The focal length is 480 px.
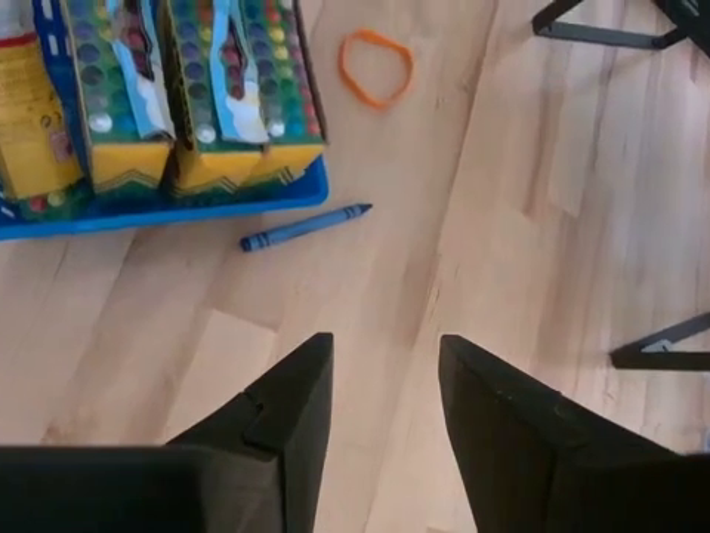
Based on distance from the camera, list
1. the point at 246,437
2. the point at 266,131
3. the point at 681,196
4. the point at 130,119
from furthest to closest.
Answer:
1. the point at 681,196
2. the point at 266,131
3. the point at 130,119
4. the point at 246,437

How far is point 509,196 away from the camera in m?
0.39

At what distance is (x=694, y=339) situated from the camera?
481 mm

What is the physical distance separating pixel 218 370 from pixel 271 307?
0.155 feet

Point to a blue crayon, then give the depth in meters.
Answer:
[306, 227], 0.301 meters

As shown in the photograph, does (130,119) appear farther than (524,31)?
No

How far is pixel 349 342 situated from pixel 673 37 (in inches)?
20.74

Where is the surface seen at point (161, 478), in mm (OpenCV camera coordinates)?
(-13, 15, 33)

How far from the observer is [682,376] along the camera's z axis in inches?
18.48

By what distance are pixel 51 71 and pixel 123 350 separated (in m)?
0.14

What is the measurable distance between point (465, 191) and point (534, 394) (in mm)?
311

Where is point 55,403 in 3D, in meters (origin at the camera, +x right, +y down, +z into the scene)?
(-0.145, 0.066, 0.228)

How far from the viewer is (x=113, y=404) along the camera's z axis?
0.787 feet

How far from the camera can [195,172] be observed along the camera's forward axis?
0.640 feet

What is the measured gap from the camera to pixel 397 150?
0.34 meters

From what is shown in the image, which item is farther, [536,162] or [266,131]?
[536,162]

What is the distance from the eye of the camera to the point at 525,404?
0.07 m

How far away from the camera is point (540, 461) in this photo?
0.06 m
